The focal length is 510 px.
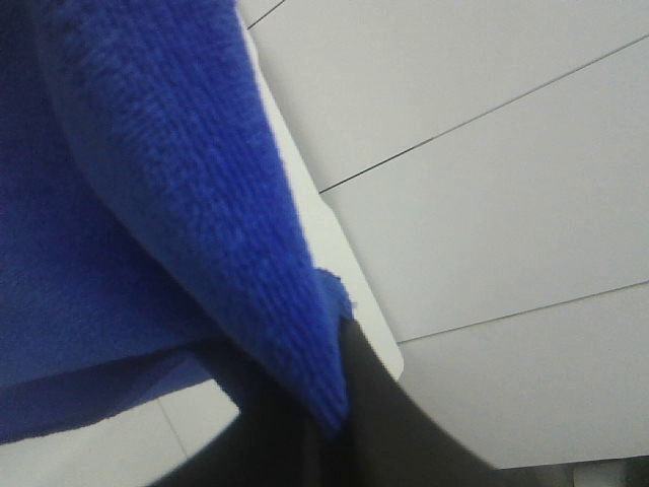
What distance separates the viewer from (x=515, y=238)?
3.195 ft

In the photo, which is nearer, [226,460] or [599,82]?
[226,460]

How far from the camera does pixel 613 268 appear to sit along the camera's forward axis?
3.026 ft

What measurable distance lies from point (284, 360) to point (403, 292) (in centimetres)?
108.1

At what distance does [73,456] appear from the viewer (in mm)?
558

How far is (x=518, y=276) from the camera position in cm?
100.5

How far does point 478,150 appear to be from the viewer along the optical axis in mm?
932

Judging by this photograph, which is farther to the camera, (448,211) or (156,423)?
(448,211)

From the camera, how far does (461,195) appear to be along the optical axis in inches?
38.65

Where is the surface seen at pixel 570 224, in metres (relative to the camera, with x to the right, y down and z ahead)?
(0.442, -0.002, 0.920)

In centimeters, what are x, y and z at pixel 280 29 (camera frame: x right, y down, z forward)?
(-8.6, -38.2, 99.4)

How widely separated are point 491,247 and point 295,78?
51.5 cm

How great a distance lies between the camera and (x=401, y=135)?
982 millimetres

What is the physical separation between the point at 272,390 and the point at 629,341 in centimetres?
107.3

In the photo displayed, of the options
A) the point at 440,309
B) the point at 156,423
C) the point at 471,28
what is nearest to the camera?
the point at 156,423

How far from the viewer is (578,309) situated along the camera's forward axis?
3.226 ft

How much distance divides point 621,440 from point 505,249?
49.5 centimetres

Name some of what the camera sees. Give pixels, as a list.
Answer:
- towel (203, 193)
